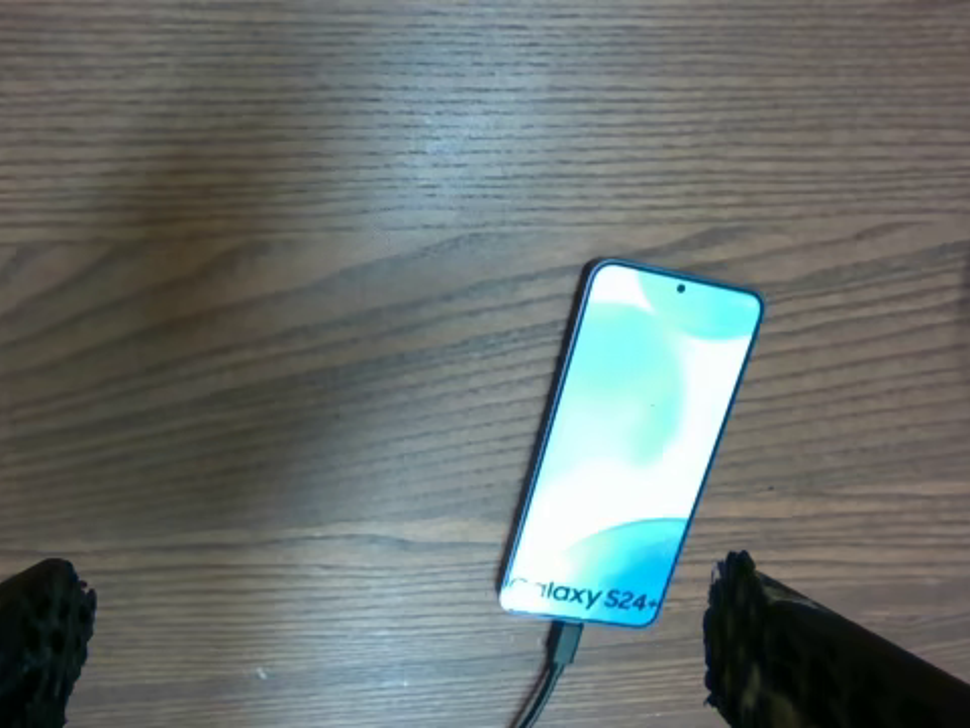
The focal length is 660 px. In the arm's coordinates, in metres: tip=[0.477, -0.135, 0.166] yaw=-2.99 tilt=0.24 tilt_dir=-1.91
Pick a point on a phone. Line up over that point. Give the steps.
Phone: at (661, 334)
Spot straight below the gripper: (353, 347)
Error right in the image ≈ 0.123 m
Error up in the image ≈ 0.006 m
Image right, in the arm's axes = (cos(yaw), sin(yaw)) = (cos(-2.99), sin(-2.99)) = (-0.989, -0.151)
Image up, in the arm's axes = (-sin(yaw), cos(yaw)) = (0.151, -0.989)
Move = error right × image right + error up × image up = 0.123 × (-0.989, -0.151) + 0.006 × (0.151, -0.989) = (-0.121, -0.025) m
Goal = tip + move = (0.477, -0.135) + (-0.121, -0.025) = (0.356, -0.160) m
Length of the move = √((-0.121)² + (-0.025)²) = 0.124 m
Lined up already (within 0.02 m)? 0.124 ≥ 0.02, so no
